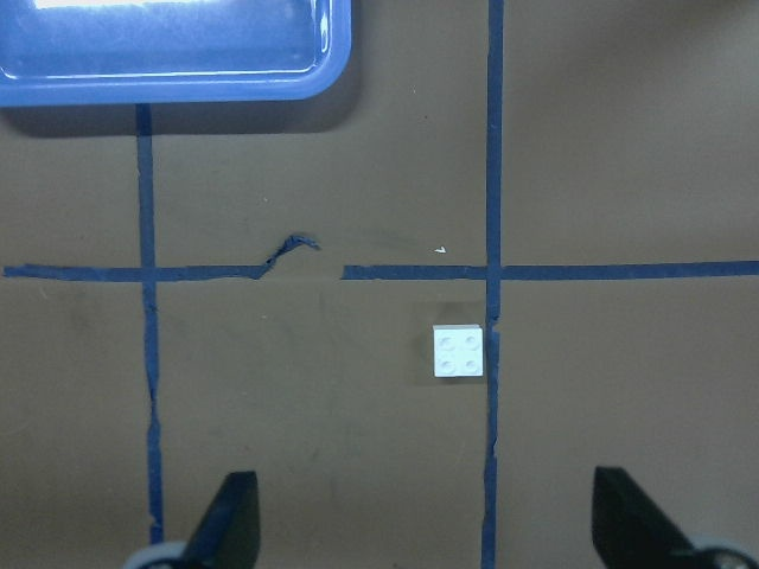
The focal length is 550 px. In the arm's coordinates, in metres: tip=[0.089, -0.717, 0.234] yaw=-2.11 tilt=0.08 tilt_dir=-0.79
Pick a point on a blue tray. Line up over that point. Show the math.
Blue tray: at (69, 52)
Spot straight below the gripper: (394, 356)
Error right in the image ≈ -0.215 m
Error up in the image ≈ 0.211 m
Image right, in the arm's axes = (cos(yaw), sin(yaw)) = (cos(-2.11), sin(-2.11)) = (-0.513, -0.858)
Image up, in the arm's axes = (-sin(yaw), cos(yaw)) = (0.858, -0.513)
Move = error right × image right + error up × image up = -0.215 × (-0.513, -0.858) + 0.211 × (0.858, -0.513) = (0.291, 0.076) m
Goal = tip + move = (0.089, -0.717) + (0.291, 0.076) = (0.380, -0.641) m
Length of the move = √(0.291² + 0.076²) = 0.301 m
Already lined up (within 0.02 m)? 0.301 ≥ 0.02, so no
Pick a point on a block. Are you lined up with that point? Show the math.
Block: at (457, 340)
Spot straight below the gripper: (394, 356)
Error right in the image ≈ 0.040 m
Error up in the image ≈ 0.012 m
Image right, in the arm's axes = (cos(yaw), sin(yaw)) = (cos(-2.11), sin(-2.11)) = (-0.513, -0.858)
Image up, in the arm's axes = (-sin(yaw), cos(yaw)) = (0.858, -0.513)
Move = error right × image right + error up × image up = 0.040 × (-0.513, -0.858) + 0.012 × (0.858, -0.513) = (-0.010, -0.040) m
Goal = tip + move = (0.089, -0.717) + (-0.010, -0.040) = (0.079, -0.757) m
Length of the move = √((-0.010)² + (-0.040)²) = 0.041 m
Lined up (within 0.02 m)? 0.041 ≥ 0.02, so no
